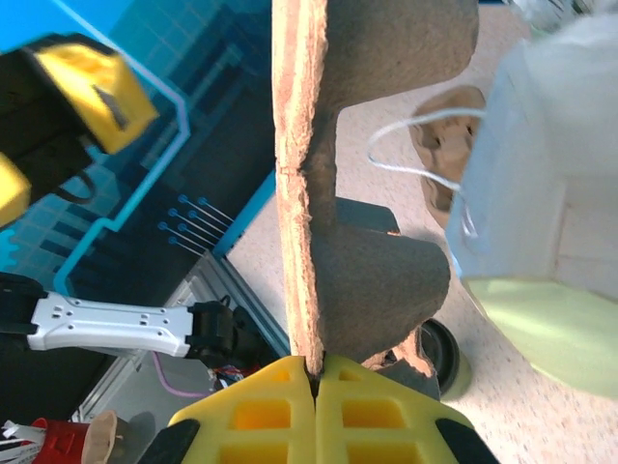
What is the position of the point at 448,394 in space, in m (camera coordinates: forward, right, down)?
(0.378, 0.139, 0.160)

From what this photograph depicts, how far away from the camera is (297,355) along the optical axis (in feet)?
0.301

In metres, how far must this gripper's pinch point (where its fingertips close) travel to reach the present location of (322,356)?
0.013

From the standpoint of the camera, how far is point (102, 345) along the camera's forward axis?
50.6 cm

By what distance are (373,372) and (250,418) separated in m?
0.027

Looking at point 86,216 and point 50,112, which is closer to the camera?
point 50,112

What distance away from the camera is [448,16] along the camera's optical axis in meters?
0.086

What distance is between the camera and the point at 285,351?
2.069 feet

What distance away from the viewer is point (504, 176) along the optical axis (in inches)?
10.34

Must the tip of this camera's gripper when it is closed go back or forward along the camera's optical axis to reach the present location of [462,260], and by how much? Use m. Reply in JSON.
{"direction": "forward", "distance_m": 0.147}

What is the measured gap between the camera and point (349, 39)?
0.255 feet

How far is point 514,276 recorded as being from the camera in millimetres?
219

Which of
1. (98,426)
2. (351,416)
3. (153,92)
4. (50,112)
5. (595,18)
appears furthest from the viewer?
(98,426)

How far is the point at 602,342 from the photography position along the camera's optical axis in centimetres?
22.1

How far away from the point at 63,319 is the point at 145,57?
45.8 centimetres

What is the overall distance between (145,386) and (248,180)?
50.4cm

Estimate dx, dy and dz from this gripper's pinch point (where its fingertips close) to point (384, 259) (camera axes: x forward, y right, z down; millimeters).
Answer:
(9, 19, -28)

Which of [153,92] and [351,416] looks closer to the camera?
[351,416]

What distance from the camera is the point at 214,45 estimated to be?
71.1cm

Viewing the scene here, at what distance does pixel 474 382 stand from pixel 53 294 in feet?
1.774

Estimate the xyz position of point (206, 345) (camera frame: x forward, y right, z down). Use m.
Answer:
(0.544, -0.151, 0.158)

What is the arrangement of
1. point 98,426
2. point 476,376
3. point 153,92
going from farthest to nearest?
point 98,426 → point 153,92 → point 476,376

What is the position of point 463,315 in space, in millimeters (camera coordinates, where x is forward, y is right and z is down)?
(483, 196, 102)

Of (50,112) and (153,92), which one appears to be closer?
(50,112)

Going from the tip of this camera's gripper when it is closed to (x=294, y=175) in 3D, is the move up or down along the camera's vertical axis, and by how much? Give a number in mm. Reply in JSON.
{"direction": "up", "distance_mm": 48}

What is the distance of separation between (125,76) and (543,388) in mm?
468
